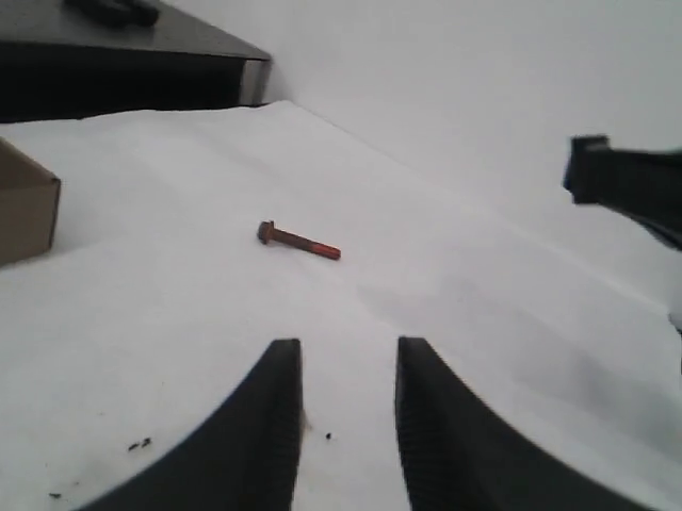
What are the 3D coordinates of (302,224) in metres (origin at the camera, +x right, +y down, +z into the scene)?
(-0.036, -0.008, 0.483)

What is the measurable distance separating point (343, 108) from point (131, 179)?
1.377 ft

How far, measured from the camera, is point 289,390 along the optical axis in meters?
0.10

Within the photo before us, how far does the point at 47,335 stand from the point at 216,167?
0.920ft

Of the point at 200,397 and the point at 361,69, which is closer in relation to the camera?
the point at 200,397

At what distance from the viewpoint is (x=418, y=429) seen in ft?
0.31

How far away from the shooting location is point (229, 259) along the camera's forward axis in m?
0.39

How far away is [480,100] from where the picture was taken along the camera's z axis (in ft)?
2.29

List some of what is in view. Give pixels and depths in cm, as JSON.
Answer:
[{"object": "bolt", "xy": [297, 241], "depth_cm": 43.1}]

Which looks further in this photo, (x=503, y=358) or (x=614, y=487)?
(x=503, y=358)

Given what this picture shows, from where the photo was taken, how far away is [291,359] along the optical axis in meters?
0.10

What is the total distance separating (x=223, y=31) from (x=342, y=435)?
74.0cm

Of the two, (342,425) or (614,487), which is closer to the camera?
(342,425)

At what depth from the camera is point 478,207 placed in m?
0.72

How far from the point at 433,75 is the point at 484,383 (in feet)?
1.55

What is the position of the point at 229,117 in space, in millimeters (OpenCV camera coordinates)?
(-142, -146, 668)

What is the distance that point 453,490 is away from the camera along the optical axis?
0.224 ft

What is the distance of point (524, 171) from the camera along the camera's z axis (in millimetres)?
696
